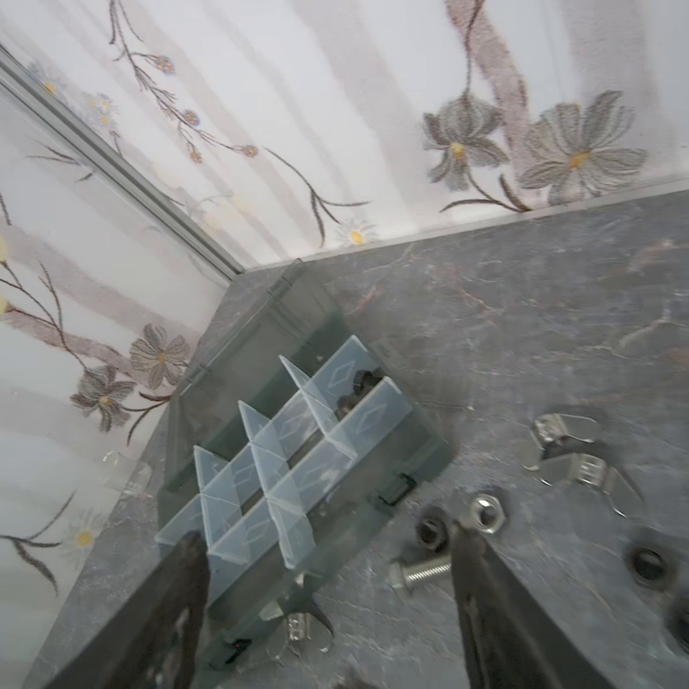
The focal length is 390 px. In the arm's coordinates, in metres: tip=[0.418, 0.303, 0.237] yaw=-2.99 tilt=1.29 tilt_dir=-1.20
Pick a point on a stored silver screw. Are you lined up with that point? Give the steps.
Stored silver screw: at (406, 575)
Where the gripper would land if lowered vertically: (557, 647)
Offset right in the picture ≈ -0.080 m
Offset up in the picture ≈ 0.044 m
Picture right, in the arm's axes = (cos(yaw), sin(yaw)) = (cos(-2.99), sin(-2.99)) = (-0.989, -0.151)
Picture up, in the arm's axes = (-sin(yaw), cos(yaw)) = (0.151, -0.989)
Move = offset right · picture right + offset up · picture up = -0.080 · (-0.989, -0.151) + 0.044 · (0.151, -0.989) = (0.086, -0.031) m
New position = tip + move = (0.418, 0.303) + (0.086, -0.031) = (0.504, 0.272) m
Length of the move = √(0.086² + (-0.031)²) = 0.091 m
Lined up (within 0.02 m)? 0.091 ≥ 0.02, so no
